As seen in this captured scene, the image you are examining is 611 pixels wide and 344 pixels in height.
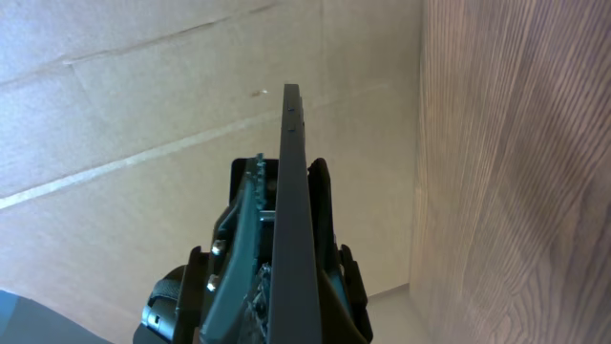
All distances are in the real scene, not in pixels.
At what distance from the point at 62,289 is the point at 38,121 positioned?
34.2 cm

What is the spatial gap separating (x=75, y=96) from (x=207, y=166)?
0.591ft

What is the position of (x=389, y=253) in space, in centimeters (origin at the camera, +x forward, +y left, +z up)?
(74.7, -20.8, -20.0)

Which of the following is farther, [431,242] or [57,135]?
[431,242]

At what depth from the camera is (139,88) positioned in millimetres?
367

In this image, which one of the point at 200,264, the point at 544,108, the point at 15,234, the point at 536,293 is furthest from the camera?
the point at 15,234

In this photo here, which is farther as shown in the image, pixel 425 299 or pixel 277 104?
pixel 425 299

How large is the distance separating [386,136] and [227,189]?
27.2cm

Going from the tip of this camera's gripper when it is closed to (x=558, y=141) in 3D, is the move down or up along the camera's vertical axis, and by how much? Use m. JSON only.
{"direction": "up", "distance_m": 0.059}

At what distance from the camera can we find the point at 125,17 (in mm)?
319

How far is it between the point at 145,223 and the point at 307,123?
306mm

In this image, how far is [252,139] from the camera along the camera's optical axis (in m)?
0.451

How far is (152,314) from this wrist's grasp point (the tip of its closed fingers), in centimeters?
18.5

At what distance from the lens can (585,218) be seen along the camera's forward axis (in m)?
0.264

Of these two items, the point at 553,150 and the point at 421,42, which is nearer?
the point at 553,150

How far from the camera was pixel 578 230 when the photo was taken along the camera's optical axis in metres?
0.276

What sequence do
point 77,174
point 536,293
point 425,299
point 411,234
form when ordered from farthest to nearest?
point 425,299 > point 411,234 > point 77,174 > point 536,293

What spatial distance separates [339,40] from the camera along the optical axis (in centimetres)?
39.1

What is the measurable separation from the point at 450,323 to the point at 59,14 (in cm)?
86.5

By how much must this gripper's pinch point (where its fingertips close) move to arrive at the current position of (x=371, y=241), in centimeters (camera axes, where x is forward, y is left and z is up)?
(59.9, -15.5, -12.3)

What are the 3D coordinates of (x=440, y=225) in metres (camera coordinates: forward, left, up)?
(0.565, -0.252, -0.101)

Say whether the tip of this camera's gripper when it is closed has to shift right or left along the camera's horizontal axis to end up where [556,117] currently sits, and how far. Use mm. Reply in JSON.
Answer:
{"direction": "right", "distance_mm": 213}

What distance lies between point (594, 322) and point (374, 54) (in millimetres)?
371

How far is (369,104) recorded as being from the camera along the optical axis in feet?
1.518

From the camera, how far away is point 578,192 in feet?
0.863

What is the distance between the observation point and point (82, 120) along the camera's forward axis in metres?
0.372

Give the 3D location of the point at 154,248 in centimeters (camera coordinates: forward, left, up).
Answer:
(53.9, 26.0, -13.7)
